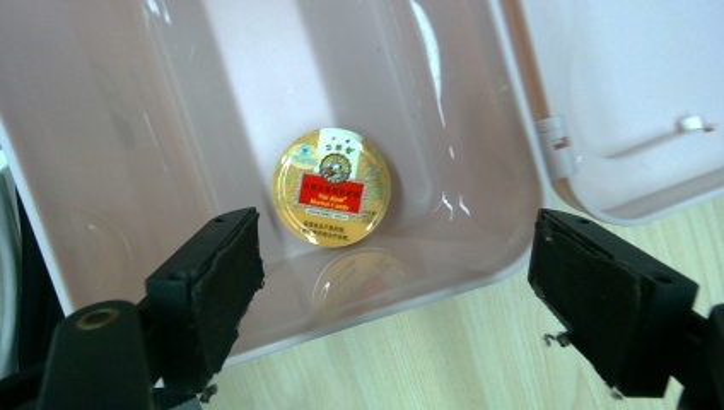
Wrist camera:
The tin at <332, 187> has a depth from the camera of twenty-two centimetres.
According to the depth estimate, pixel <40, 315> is thirty-one centimetres from the camera.
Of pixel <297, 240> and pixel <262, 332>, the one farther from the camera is pixel <297, 240>.
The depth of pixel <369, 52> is twenty-four centimetres.
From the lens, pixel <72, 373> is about four centimetres away.
